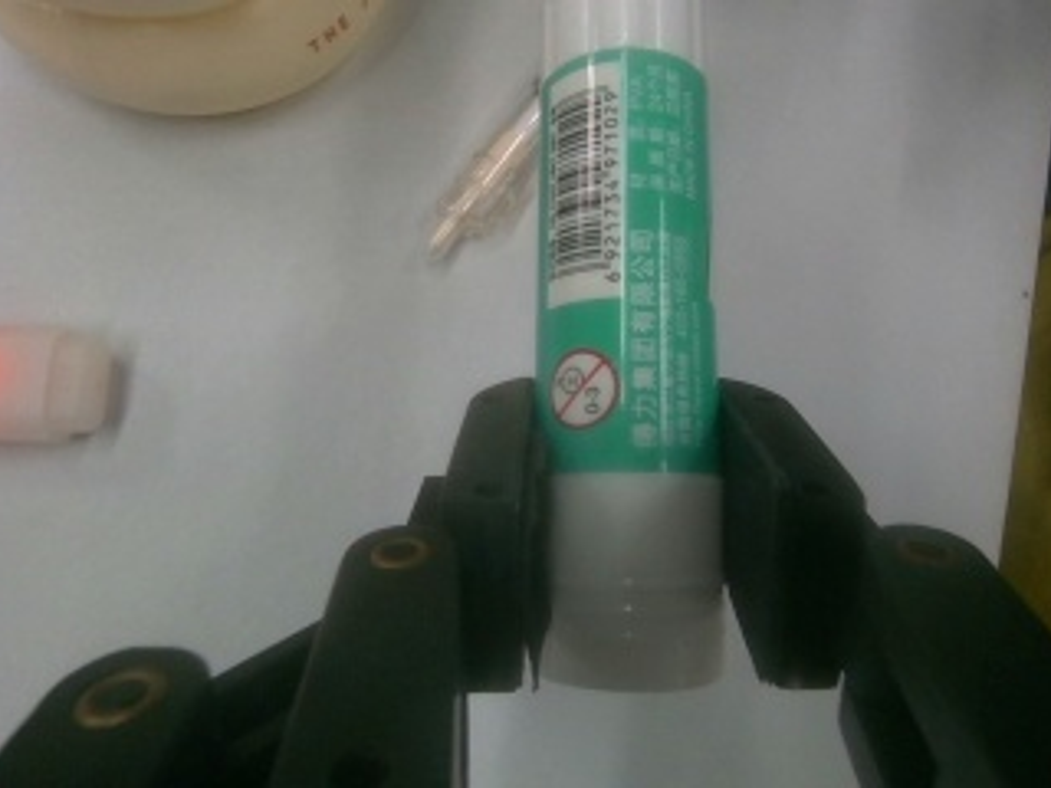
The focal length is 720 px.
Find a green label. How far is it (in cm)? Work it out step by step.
Position in the image: (625, 372)
Edges: (627, 50), (627, 467)
Size in pixels = 467 − 50 = 417 px
Actual size ≈ 4.7 cm
Distance from the camera = focal length × actual size ÷ size in pixels = 720 × 4.7 ÷ 417 = 8.1 cm
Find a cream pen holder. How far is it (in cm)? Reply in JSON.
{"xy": [162, 57], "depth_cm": 15.6}
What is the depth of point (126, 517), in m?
0.16
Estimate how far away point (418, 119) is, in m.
0.19
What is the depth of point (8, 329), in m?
0.15
